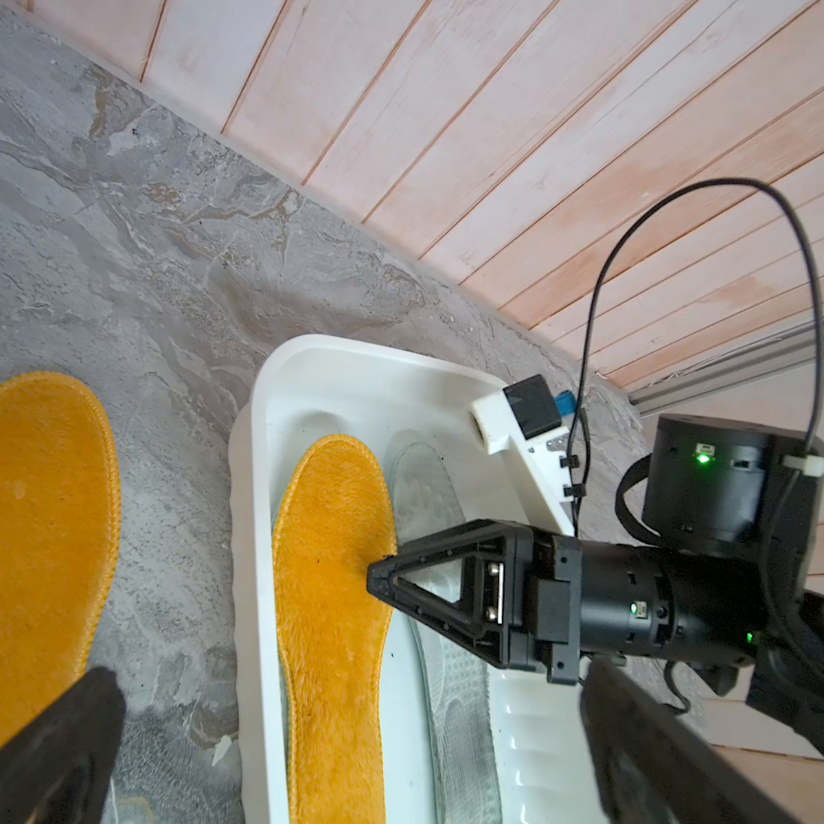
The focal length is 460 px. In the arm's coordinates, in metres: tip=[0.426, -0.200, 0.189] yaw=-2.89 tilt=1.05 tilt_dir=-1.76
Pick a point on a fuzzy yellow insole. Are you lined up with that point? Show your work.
Fuzzy yellow insole: at (9, 542)
Spot straight below the gripper: (137, 665)
Offset right in the picture ~ -0.063 m
Offset up in the picture ~ 0.046 m
Picture right, in the arm's axes = (cos(yaw), sin(yaw)) = (cos(-2.89), sin(-2.89)) = (-0.969, -0.249)
Picture up, in the arm's axes = (-sin(yaw), cos(yaw)) = (0.249, -0.969)
Move = offset right * picture right + offset up * picture up = -0.063 * (-0.969, -0.249) + 0.046 * (0.249, -0.969) = (0.073, -0.029) m
Goal = tip + move = (0.426, -0.200) + (0.073, -0.029) = (0.499, -0.229) m
Distance to move = sqrt(0.073**2 + (-0.029)**2) = 0.079 m
Lined up (within 0.02 m)? 0.079 >= 0.02, so no
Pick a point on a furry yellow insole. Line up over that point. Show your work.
Furry yellow insole: at (334, 533)
Spot straight below the gripper: (137, 665)
Offset right in the picture ~ 0.091 m
Offset up in the picture ~ 0.064 m
Picture right, in the arm's axes = (cos(yaw), sin(yaw)) = (cos(-2.89), sin(-2.89)) = (-0.969, -0.249)
Picture up, in the arm's axes = (-sin(yaw), cos(yaw)) = (0.249, -0.969)
Move = offset right * picture right + offset up * picture up = 0.091 * (-0.969, -0.249) + 0.064 * (0.249, -0.969) = (-0.072, -0.085) m
Goal = tip + move = (0.426, -0.200) + (-0.072, -0.085) = (0.354, -0.285) m
Distance to move = sqrt((-0.072)**2 + (-0.085)**2) = 0.111 m
Lined up to begin with (within 0.02 m)? 0.111 >= 0.02, so no
